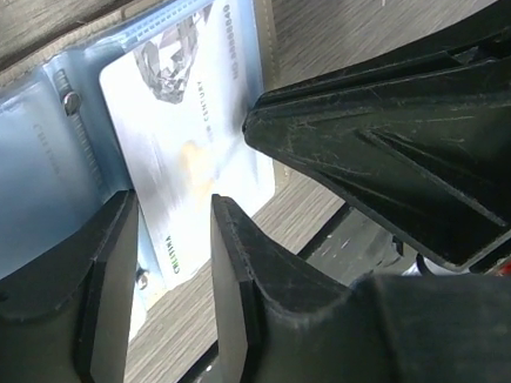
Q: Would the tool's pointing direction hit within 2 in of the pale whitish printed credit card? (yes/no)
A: Yes
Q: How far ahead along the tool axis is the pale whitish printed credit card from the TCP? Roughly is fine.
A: Looks like 1 in.
